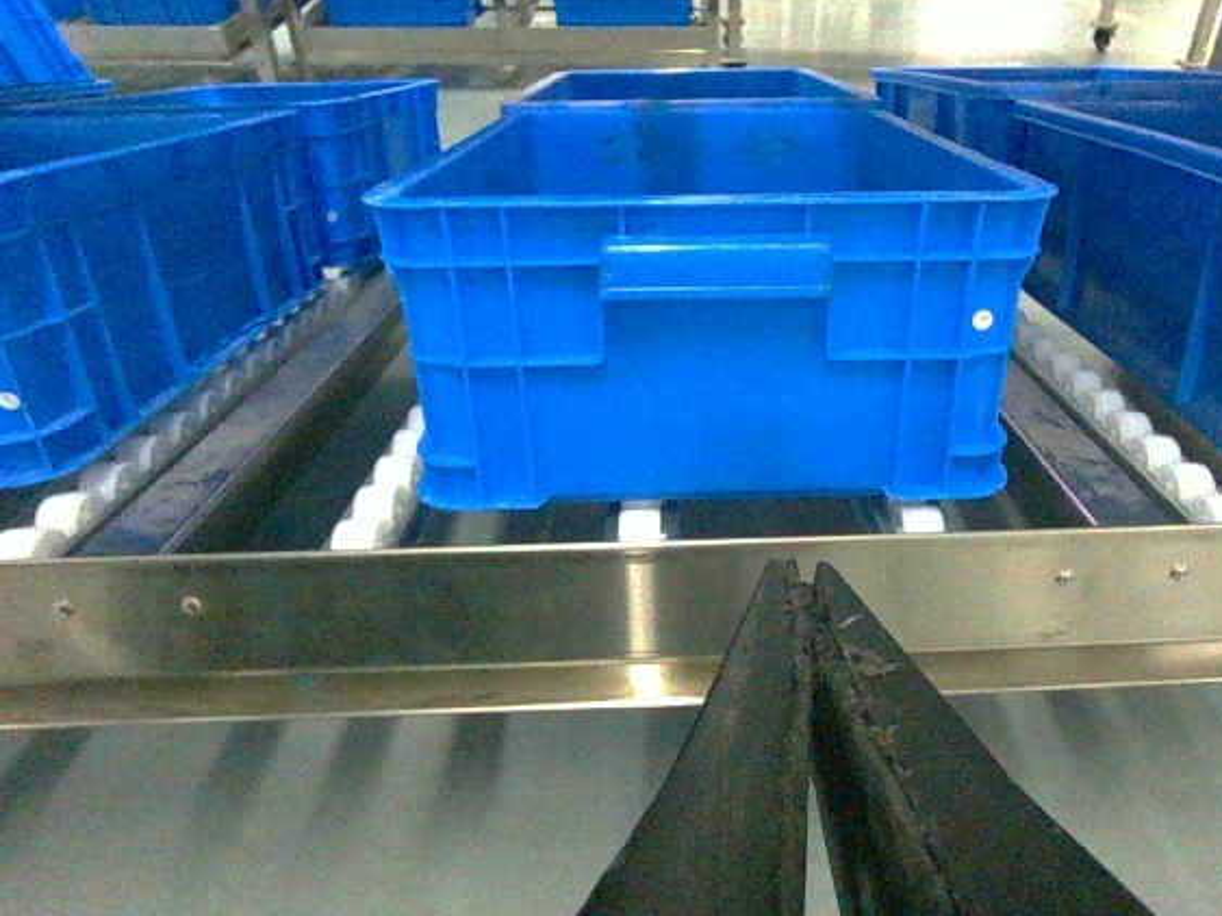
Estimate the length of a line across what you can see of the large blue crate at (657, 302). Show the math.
True size ≈ 28.9 cm
Opposite edges: (404, 308), (1016, 295)
Apparent size = √((1016 − 404)² + (308 − 295)²) = 612 px
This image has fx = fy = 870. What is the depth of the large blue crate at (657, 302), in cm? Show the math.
Distance = focal length × true size ÷ apparent size = 870 × 28.9 ÷ 612 = 41.1 cm
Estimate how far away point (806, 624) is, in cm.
8.6
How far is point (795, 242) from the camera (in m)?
0.38
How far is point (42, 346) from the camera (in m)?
0.47
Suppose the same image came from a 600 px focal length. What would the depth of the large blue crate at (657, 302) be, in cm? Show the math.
Distance = focal length × true size ÷ apparent size = 600 × 28.9 ÷ 612 = 28.3 cm
